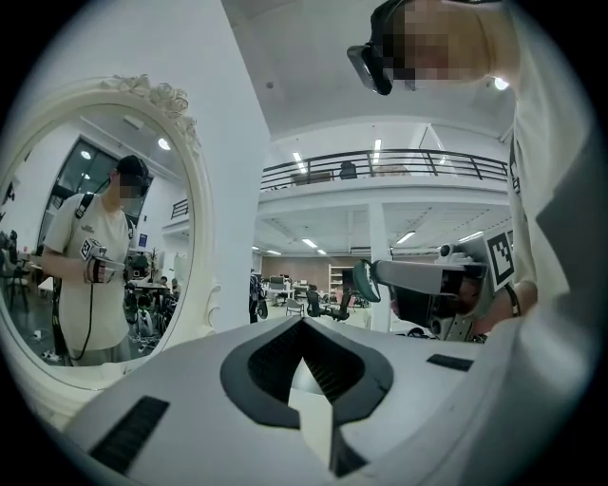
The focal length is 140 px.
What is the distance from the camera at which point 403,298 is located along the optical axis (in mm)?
158

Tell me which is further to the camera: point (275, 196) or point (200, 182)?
point (275, 196)

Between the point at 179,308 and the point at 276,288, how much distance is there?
210.75 inches

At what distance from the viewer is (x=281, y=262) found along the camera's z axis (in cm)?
576.1

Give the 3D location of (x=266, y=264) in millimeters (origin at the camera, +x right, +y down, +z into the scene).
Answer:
(-1571, 891, 5793)

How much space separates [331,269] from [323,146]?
172.09 inches

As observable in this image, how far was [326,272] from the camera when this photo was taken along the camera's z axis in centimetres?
536.3

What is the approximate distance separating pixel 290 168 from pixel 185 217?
3.627 meters

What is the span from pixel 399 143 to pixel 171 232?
8167 mm

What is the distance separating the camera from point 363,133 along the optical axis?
11.865 ft

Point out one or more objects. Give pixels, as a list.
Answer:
- mirror [96,237]

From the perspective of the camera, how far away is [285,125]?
327.5 centimetres

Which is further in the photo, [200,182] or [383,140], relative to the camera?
[383,140]

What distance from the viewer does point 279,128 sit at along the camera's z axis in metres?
3.364

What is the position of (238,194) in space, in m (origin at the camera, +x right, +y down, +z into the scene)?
(-0.245, -0.184, 0.494)

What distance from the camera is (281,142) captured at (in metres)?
4.161

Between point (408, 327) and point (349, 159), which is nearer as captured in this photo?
point (408, 327)

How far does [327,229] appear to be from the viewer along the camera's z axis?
3943 mm
